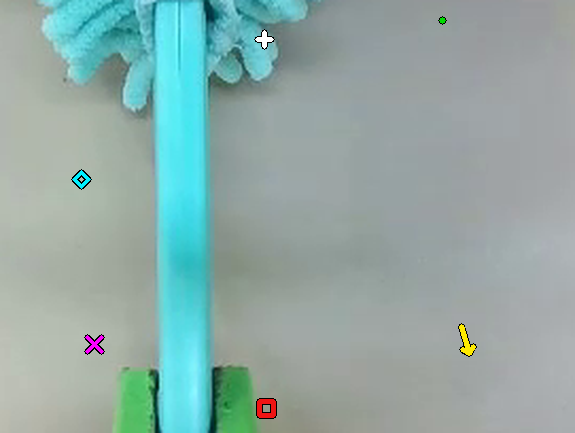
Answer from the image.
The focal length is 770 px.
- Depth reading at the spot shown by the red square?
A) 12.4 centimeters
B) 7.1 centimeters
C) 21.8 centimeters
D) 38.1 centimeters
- C
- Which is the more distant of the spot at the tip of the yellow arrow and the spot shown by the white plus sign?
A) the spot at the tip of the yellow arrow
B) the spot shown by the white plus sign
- A
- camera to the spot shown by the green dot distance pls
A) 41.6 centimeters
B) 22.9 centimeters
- B
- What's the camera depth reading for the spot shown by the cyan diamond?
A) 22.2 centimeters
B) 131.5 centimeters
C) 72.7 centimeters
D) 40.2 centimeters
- A
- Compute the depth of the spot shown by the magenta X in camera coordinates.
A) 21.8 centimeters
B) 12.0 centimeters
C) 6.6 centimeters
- A
